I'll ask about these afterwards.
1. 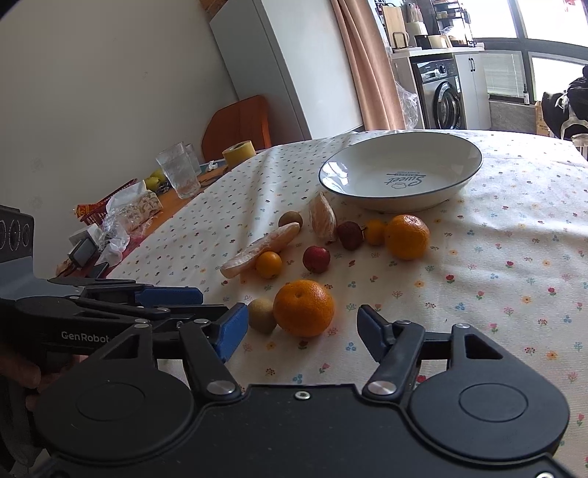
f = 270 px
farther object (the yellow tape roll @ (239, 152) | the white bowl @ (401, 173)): the yellow tape roll
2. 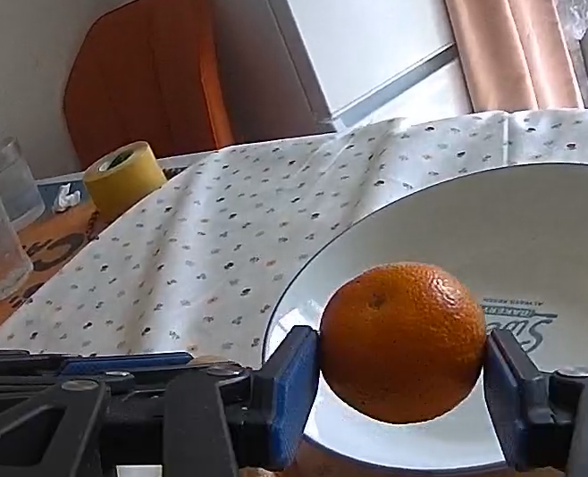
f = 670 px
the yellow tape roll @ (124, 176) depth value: 644 mm
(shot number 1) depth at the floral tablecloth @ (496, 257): 187 mm
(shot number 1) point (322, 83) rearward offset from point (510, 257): 865 mm
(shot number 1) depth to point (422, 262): 215 mm
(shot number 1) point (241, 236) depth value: 351 mm
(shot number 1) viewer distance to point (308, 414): 49 mm
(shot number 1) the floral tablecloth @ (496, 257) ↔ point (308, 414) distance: 213 mm
